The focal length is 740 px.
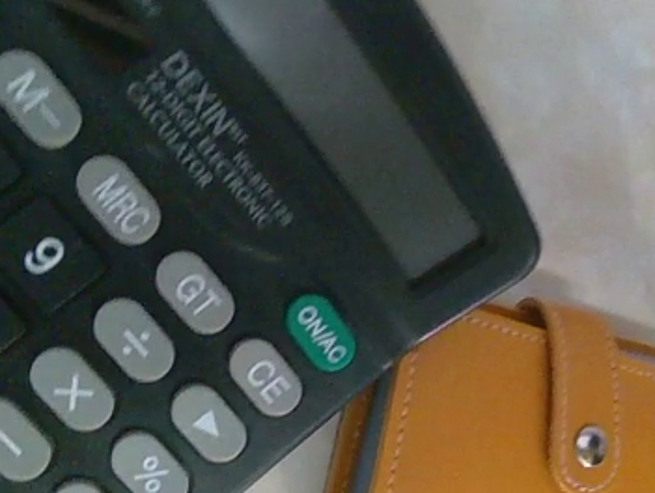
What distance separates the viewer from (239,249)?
0.143m

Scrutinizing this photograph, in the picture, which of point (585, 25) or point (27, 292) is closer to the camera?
point (27, 292)

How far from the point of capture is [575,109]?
8.06 inches

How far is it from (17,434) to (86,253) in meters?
0.035

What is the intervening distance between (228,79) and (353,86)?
0.023 meters

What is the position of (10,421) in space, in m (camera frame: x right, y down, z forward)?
(-0.056, 0.031, 0.133)

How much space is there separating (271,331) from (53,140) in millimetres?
52

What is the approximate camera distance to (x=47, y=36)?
0.133 m

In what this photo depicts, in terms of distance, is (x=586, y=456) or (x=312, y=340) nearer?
(x=312, y=340)

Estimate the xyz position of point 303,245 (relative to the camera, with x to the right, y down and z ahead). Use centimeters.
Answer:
(-0.4, 0.0, 14.6)

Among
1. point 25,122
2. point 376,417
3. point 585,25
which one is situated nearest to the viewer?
point 25,122

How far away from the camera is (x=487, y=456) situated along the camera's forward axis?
16.4 centimetres

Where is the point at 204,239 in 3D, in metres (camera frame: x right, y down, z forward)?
(-0.023, -0.001, 0.141)

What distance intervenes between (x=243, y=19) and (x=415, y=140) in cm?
3.8

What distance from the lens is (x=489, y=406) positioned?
6.55 inches

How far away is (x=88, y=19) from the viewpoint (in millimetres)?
135

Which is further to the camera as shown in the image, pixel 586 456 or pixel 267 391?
pixel 586 456

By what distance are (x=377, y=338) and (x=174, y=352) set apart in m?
0.041

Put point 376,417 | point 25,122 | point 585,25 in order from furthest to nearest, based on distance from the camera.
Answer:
point 585,25
point 376,417
point 25,122

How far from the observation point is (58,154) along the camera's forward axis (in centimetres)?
13.4

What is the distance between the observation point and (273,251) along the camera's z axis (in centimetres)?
14.4

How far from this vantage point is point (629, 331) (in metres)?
0.210
